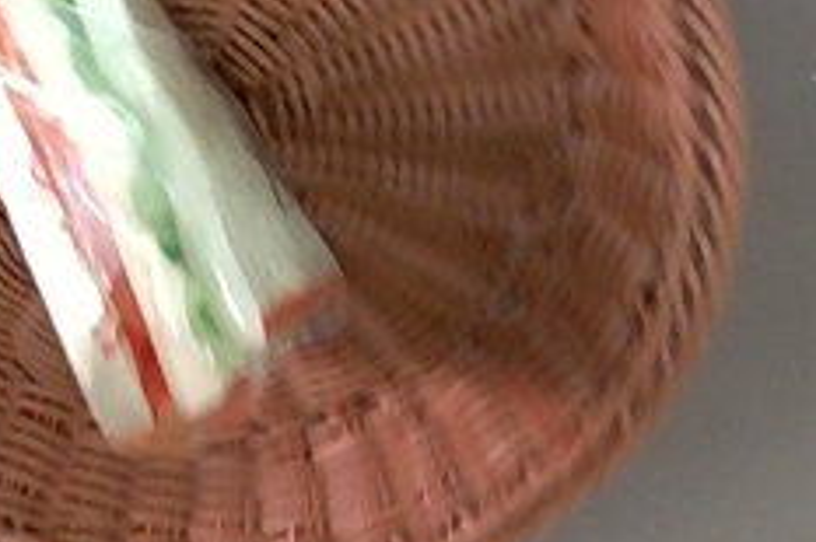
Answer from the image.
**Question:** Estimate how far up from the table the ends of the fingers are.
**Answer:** 247 millimeters

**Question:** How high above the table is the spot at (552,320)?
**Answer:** 33 millimeters

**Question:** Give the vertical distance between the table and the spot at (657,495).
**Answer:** 0 millimeters

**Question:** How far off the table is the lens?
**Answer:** 374 millimeters

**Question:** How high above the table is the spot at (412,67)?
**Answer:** 16 millimeters

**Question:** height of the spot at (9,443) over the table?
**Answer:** 32 millimeters

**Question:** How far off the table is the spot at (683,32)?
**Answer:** 56 millimeters

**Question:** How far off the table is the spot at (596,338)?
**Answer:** 46 millimeters

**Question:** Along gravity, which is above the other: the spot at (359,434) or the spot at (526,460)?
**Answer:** the spot at (526,460)

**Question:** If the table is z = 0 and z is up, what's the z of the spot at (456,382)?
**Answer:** 24 millimeters

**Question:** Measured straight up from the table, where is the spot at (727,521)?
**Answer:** 0 millimeters

